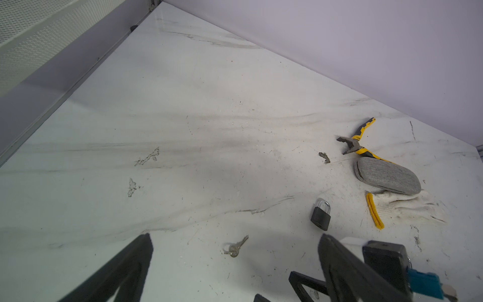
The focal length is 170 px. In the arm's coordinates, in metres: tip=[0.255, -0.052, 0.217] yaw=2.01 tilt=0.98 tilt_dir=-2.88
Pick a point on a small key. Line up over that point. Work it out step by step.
Small key: pixel (234, 249)
Where the gripper would land: (202, 247)
Offset right in the picture: about 0.051 m
Offset up in the picture: about -0.003 m
Picture right, in the arm's axes = (cos(yaw), sin(yaw)) = (cos(2.01), sin(2.01)) = (-0.425, 0.905)
Picture up, in the arm's axes = (-sin(yaw), cos(yaw)) = (-0.905, -0.425)
Move = offset right * picture right + offset up * picture up = 0.051 * (-0.425, 0.905) + (-0.003) * (-0.905, -0.425) = (-0.019, 0.047) m
Target = tip + move = (0.255, -0.052) + (-0.019, 0.047) = (0.236, -0.005) m
Length of the move = sqrt((-0.019)^2 + 0.047^2) = 0.051 m
Already lined up (within 0.02 m)? 0.051 >= 0.02, so no
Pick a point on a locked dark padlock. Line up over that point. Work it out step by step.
Locked dark padlock: pixel (321, 217)
Where the gripper would land: (202, 247)
Offset right in the picture: about 0.217 m
Offset up in the picture: about 0.045 m
Picture right, in the arm's axes = (cos(yaw), sin(yaw)) = (cos(2.01), sin(2.01)) = (-0.425, 0.905)
Picture up, in the arm's axes = (-sin(yaw), cos(yaw)) = (-0.905, -0.425)
Move = offset right * picture right + offset up * picture up = 0.217 * (-0.425, 0.905) + 0.045 * (-0.905, -0.425) = (-0.133, 0.177) m
Target = tip + move = (0.255, -0.052) + (-0.133, 0.177) = (0.122, 0.125) m
Length of the move = sqrt((-0.133)^2 + 0.177^2) = 0.221 m
Already lined up (within 0.02 m)? 0.221 >= 0.02, so no
